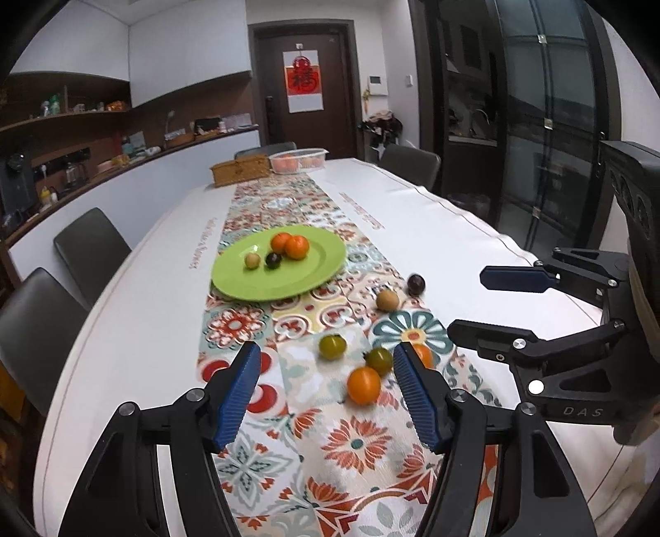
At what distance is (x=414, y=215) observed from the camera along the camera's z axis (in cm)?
55.3

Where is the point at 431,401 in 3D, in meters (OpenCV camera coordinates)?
(0.035, 0.041, 0.073)

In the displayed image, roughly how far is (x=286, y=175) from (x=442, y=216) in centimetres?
70.9

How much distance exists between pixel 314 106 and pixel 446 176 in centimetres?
141.4

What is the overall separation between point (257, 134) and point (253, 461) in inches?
82.71

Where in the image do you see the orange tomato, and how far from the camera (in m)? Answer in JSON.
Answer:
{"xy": [363, 385], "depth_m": 0.205}

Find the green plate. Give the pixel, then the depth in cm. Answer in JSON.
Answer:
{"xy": [231, 277], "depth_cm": 38.3}

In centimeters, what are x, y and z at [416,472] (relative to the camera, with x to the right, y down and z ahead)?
(7.2, 15.5, 15.2)

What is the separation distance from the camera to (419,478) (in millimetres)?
147

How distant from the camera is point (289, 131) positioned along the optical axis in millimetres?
2154

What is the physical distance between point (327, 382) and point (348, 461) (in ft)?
0.278

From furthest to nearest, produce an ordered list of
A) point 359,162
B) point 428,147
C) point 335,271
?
point 428,147 → point 359,162 → point 335,271

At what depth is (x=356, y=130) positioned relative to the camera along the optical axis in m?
2.169

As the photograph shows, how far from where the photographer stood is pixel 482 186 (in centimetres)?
207.7

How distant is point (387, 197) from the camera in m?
0.666

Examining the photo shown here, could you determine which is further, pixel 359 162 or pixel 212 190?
pixel 359 162

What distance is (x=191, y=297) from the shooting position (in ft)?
1.208

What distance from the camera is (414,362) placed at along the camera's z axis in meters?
0.096
